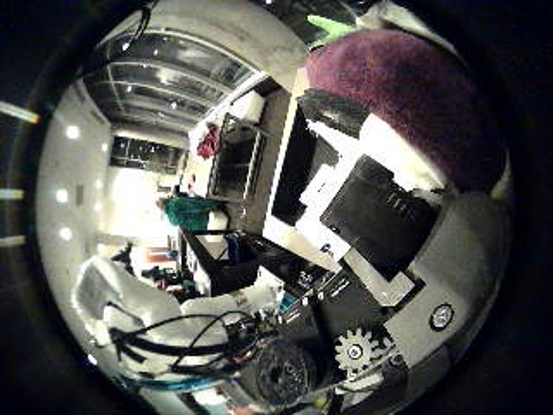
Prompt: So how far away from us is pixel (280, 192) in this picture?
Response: 0.383 m.

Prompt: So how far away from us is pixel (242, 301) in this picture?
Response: 0.345 m.

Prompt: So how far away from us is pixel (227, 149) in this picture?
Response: 2.401 m.

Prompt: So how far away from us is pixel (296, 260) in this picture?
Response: 0.964 m.

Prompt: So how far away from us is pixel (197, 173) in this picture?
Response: 1.577 m.

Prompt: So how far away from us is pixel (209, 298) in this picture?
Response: 0.307 m.

